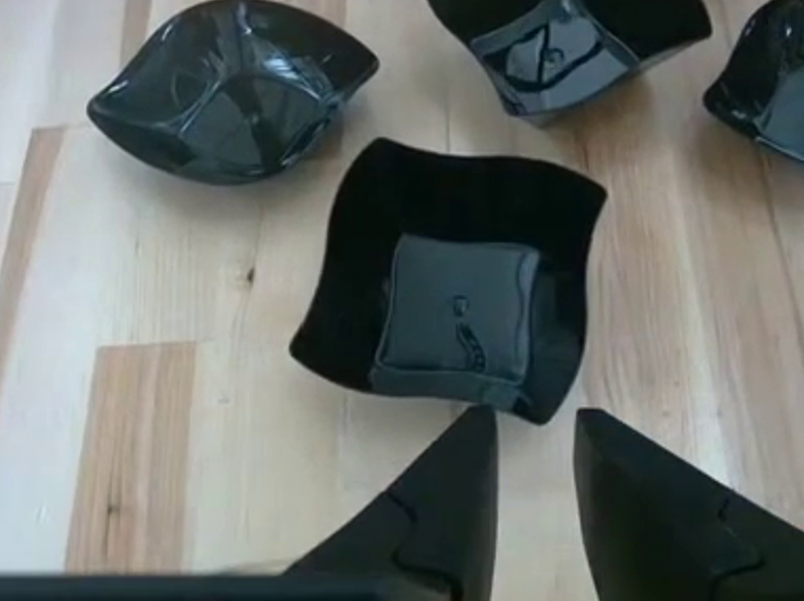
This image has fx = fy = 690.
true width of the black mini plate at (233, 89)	8.3 cm.
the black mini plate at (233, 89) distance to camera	26.2 cm.
